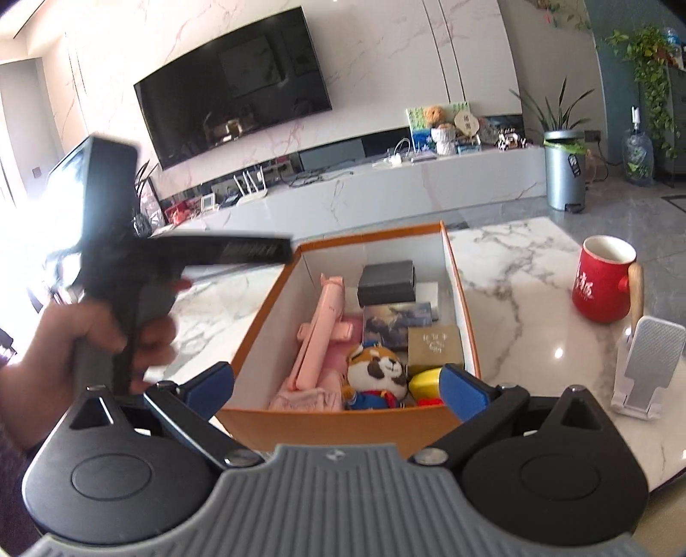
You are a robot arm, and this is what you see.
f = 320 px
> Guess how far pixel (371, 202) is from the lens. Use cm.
171.3 cm
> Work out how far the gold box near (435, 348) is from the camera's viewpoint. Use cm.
30.1 cm
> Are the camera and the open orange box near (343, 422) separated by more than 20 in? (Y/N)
N
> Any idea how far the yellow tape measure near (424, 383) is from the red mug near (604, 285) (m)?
0.252 m
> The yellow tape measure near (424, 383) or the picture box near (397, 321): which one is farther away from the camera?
The picture box
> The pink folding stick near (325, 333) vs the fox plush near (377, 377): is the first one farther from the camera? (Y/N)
Y
